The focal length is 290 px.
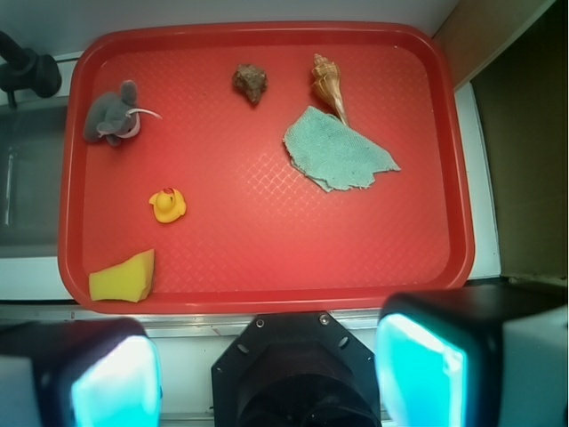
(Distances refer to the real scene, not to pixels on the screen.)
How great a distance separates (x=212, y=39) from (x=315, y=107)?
13.3cm

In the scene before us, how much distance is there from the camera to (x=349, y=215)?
29.2 centimetres

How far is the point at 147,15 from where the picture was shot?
295mm

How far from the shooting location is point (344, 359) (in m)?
0.26

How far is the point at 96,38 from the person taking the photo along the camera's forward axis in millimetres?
316

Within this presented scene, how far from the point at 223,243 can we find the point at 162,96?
0.17 m

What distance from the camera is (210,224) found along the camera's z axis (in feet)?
0.95

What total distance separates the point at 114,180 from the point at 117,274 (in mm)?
98

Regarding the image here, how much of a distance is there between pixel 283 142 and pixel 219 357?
0.22 meters

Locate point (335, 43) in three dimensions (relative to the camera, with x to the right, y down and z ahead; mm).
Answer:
(71, -190, 310)

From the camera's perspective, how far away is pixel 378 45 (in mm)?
310

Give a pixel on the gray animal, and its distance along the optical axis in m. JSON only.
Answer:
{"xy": [111, 115], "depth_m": 0.268}

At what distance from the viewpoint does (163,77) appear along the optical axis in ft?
1.01

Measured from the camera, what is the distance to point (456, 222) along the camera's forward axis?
0.936 feet

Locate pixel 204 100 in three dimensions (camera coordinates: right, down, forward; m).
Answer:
(-0.068, -0.123, 0.304)
